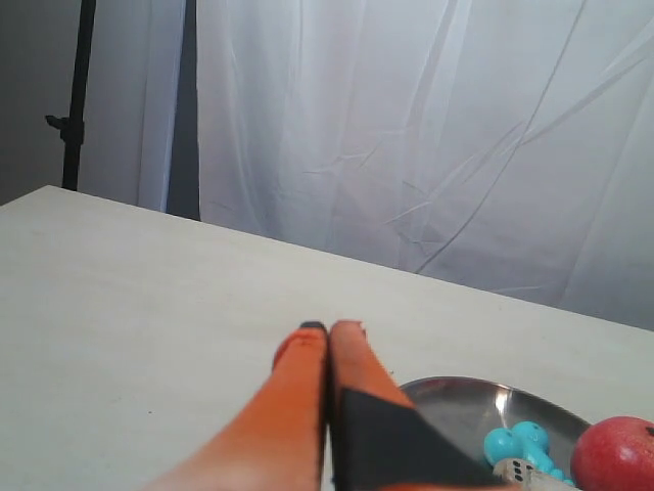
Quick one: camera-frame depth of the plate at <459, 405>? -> 17.8 in.
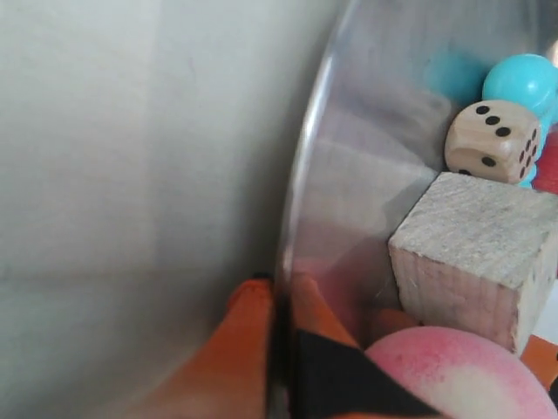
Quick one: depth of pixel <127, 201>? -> 4.1 in.
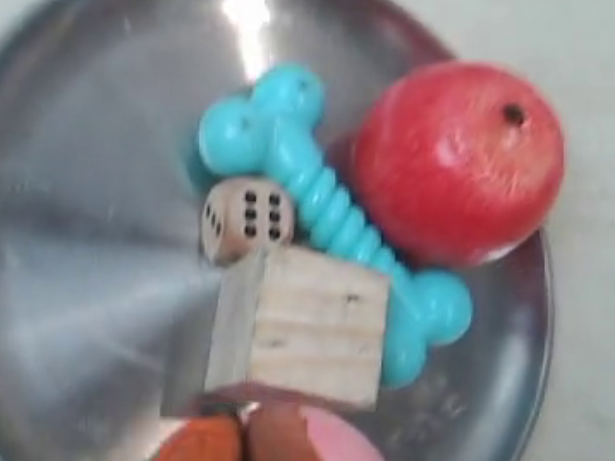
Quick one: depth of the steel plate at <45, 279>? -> 12.1 in.
